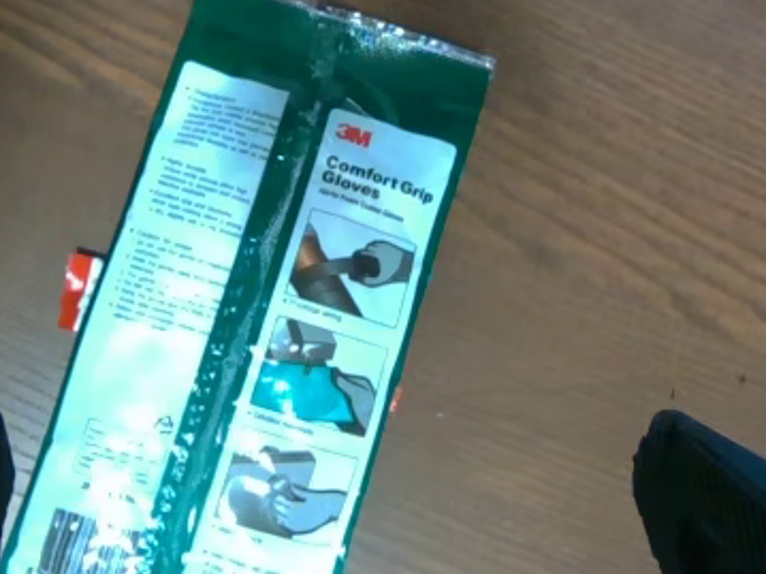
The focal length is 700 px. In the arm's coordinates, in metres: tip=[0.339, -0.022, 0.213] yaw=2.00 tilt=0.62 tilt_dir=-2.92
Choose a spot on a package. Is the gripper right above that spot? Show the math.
Package: pixel (201, 476)
Where the gripper would land: (246, 356)
Gap right in the picture ≈ -0.017 m
Gap up in the picture ≈ -0.049 m
Picture right, in the arm's axes = (cos(yaw), sin(yaw)) = (cos(2.00), sin(2.00)) = (-0.416, 0.909)
Picture up, in the arm's axes = (-sin(yaw), cos(yaw)) = (-0.909, -0.416)
Move = gap right × picture right + gap up × picture up = -0.017 × (-0.416, 0.909) + (-0.049) × (-0.909, -0.416) = (0.052, 0.005) m
Goal = tip + move = (0.339, -0.022) + (0.052, 0.005) = (0.391, -0.017) m
Length of the move = √(0.052² + 0.005²) = 0.052 m
Lined up (within 0.02 m)? 0.052 ≥ 0.02, so no
